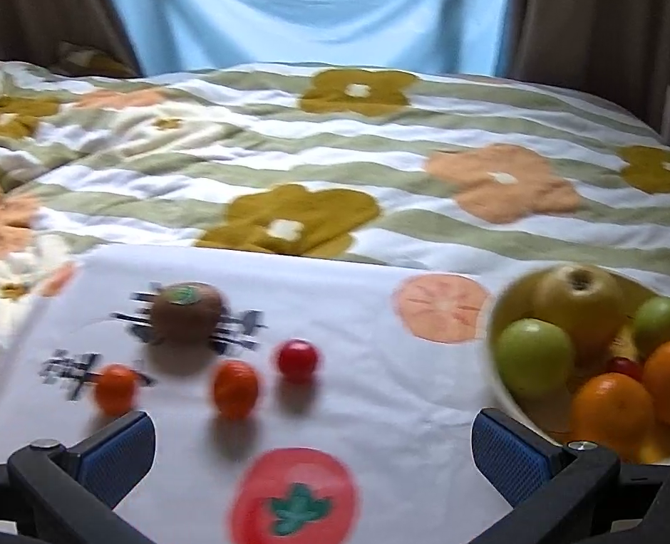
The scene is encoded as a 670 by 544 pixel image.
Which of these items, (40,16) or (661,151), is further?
(40,16)

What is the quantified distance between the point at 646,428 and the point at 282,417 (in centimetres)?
24.4

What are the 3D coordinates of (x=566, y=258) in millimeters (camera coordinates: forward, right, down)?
(775, 361, -24)

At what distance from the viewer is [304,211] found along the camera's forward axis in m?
0.87

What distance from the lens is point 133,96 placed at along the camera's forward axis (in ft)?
4.00

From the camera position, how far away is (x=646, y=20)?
1.22 meters

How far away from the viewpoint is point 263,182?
958 mm

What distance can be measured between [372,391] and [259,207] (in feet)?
1.88

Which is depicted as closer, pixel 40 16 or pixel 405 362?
pixel 405 362

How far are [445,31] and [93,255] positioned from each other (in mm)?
1410

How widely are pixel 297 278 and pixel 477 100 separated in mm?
911

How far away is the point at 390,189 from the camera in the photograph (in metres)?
0.91

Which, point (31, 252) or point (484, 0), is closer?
point (31, 252)

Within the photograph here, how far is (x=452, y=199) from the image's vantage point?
0.89 m

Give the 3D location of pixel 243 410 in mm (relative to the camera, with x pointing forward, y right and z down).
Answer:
(339, -60, 91)

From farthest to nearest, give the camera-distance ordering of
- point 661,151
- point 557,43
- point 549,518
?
point 557,43 → point 661,151 → point 549,518

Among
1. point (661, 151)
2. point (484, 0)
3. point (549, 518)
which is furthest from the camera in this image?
point (484, 0)

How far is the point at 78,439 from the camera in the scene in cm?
33.1

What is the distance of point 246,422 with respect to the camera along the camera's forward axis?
1.144 ft

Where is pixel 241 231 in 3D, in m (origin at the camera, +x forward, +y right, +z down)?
(0.851, -0.151, -0.067)

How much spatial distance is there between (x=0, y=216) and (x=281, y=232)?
23.17 inches

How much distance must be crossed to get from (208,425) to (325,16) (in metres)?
1.50

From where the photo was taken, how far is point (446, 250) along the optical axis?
30.67 inches
